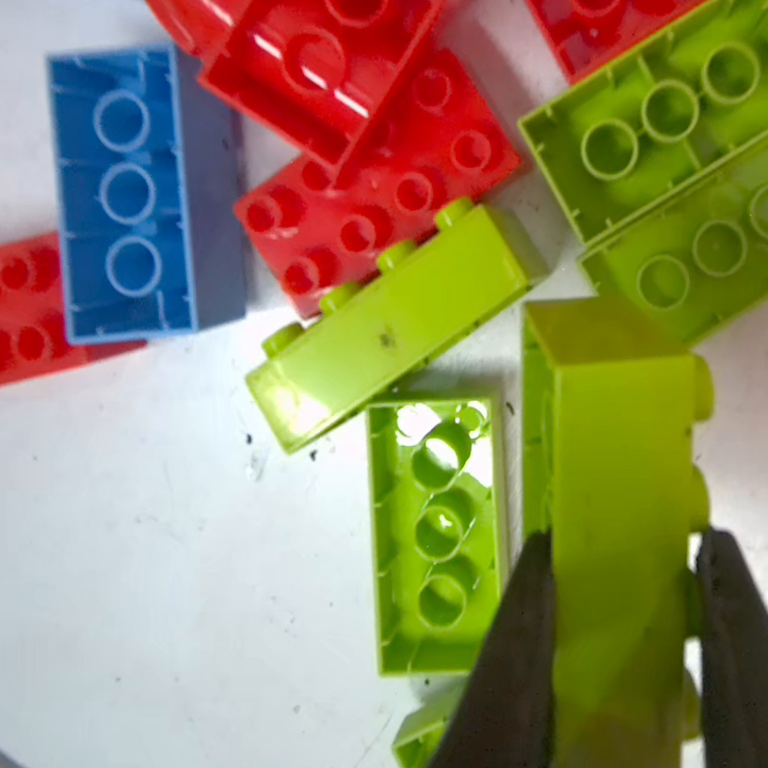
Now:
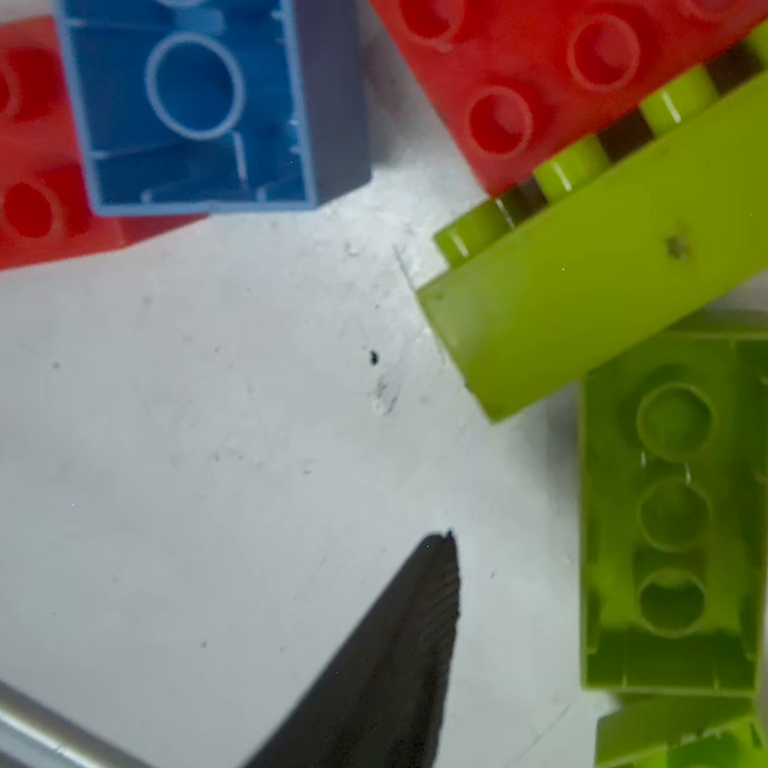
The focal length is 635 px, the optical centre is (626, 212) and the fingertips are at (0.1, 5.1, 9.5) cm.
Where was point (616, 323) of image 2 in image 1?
[354, 388]
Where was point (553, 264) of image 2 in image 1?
[319, 355]
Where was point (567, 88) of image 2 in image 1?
[338, 255]
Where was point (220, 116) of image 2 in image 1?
[147, 281]
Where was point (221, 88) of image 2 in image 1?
[149, 266]
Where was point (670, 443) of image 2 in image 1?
[429, 481]
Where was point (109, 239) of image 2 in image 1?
[77, 359]
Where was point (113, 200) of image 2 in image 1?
[80, 334]
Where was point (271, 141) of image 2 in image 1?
[178, 295]
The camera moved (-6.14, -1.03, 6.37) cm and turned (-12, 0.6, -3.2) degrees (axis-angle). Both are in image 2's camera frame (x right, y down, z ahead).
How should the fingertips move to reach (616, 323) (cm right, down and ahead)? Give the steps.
In image 1: (354, 388)
Lens distortion: small
Corrected for the turn = (354, 388) rotated by (12, -0.6, 3.2) degrees = (350, 236)
Disparity in x = 350 - 616 = -266 px
Pixels from centre = 350 - 626 = -276 px
Depth = (focal length × move right - pixels from centre × move ahead) / disparity = (635 × (-6.14) - (-276) × 6.37) / (-266) = (-3898.9 - (-1758.12)) / (-266) = -2140.78 / (-266) = 8.0 cm
Right of the camera = (x - centre x) × depth / focal length = (616 - 626) × 8.0 / 635 = -0.1 cm
Down from the camera = (y - centre y) × depth / focal length = (323 - 212) × 8.0 / 635 = 1.4 cm
From the fingertips = (right, down, depth) - fingertips = (-0.1, 1.4, 8.0) - (0.1, 5.1, 9.5) = (-0.2, -3.7, -1.5) cm
Would the fingertips close on that exact spot? no
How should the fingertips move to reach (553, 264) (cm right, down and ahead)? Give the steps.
In image 1: (319, 355)
Lens distortion: small
Corrected for the turn = (319, 355) rotated by (12, -0.6, 3.2) degrees = (314, 203)
Disparity in x = 314 - 553 = -239 px
Pixels from centre = 314 - 626 = -312 px
Depth = (focal length × move right - pixels from centre × move ahead) / disparity = (635 × (-6.14) - (-312) × 6.37) / (-239) = (-3898.9 - (-1987.44)) / (-239) = -1911.46 / (-239) = 8.0 cm
Right of the camera = (x - centre x) × depth / focal length = (553 - 626) × 8.0 / 635 = -0.9 cm
Down from the camera = (y - centre y) × depth / focal length = (264 - 212) × 8.0 / 635 = 0.7 cm
From the fingertips = (right, down, depth) - fingertips = (-0.9, 0.7, 8.0) - (0.1, 5.1, 9.5) = (-1.0, -4.4, -1.5) cm
Would the fingertips close on that exact spot? no
